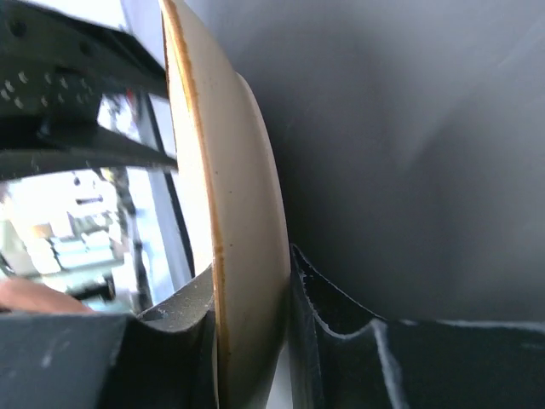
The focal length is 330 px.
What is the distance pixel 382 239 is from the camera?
98 mm

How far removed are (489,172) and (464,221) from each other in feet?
0.04

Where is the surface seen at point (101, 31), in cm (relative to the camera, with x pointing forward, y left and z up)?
(20.9, 10.8, 11.1)

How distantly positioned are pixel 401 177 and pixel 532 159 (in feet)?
0.10

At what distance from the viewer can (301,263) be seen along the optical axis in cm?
11.7

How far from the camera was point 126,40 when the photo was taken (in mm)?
226

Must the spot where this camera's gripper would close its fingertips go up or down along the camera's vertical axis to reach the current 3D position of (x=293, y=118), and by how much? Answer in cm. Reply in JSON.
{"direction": "up", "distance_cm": 5.7}

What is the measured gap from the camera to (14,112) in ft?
0.62

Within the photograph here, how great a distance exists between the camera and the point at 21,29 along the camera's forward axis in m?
0.16

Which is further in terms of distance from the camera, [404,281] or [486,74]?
[404,281]

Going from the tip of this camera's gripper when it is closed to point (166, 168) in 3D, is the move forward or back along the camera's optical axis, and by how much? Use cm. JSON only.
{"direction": "forward", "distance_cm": 9.5}

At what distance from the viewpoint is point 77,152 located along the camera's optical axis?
0.687 ft

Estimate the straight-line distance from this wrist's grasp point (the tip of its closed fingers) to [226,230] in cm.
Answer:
7.2

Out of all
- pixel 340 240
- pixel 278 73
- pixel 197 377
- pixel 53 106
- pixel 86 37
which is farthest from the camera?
pixel 53 106

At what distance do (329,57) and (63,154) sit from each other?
17.7cm

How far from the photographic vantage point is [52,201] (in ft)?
9.60

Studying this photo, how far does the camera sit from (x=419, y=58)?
0.260 ft

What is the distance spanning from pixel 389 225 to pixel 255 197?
39 millimetres

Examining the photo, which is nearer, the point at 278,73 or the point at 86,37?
the point at 278,73

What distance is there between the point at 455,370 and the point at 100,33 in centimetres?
25.0

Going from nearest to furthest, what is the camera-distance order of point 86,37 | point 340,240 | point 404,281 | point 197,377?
point 197,377 < point 404,281 < point 340,240 < point 86,37

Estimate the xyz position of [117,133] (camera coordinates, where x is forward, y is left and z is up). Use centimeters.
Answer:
(24.9, 11.6, 5.6)

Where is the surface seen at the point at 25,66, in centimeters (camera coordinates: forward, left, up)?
(18.1, 13.5, 7.7)

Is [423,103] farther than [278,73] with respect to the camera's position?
No

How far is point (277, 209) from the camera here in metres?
0.10

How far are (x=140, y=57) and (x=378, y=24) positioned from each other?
0.19m

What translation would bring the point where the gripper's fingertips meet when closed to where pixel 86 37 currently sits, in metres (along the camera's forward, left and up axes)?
(0.032, 0.098, 0.114)
